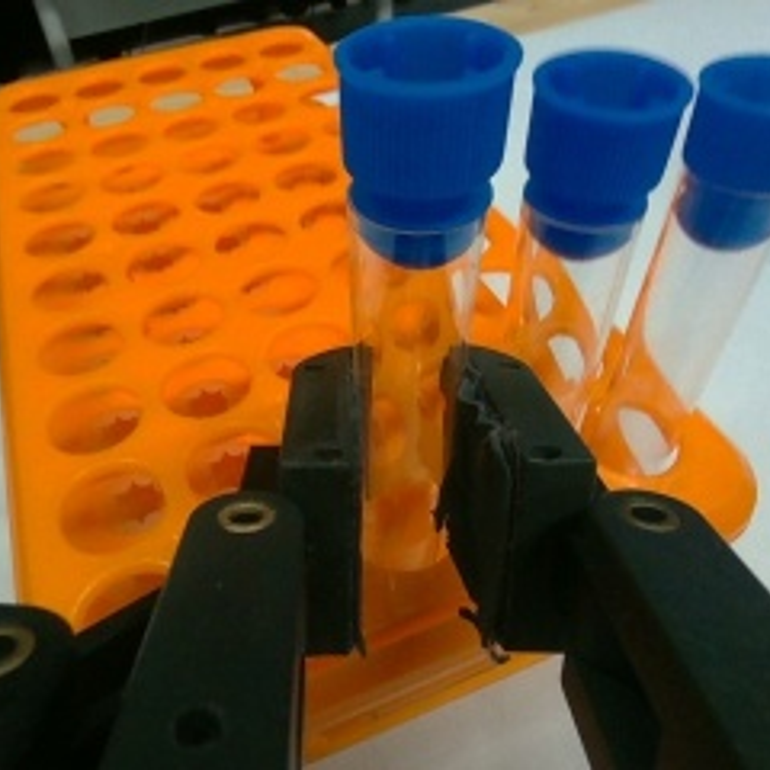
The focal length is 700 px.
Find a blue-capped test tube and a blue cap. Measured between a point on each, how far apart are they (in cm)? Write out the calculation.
Blue-capped test tube: pixel (611, 97), depth ≈ 7.4 cm
Blue cap: pixel (428, 68), depth ≈ 5.5 cm
Difference across the image ≈ 2.3 cm
Depth difference = 7.4 - 5.5 = 1.9 cm
Distance = √(difference across the image² + depth difference²) = √(2.3² + 1.9²) = 3.0 cm
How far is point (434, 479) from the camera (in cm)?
8.6
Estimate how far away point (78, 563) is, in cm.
11.4
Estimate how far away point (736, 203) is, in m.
0.085
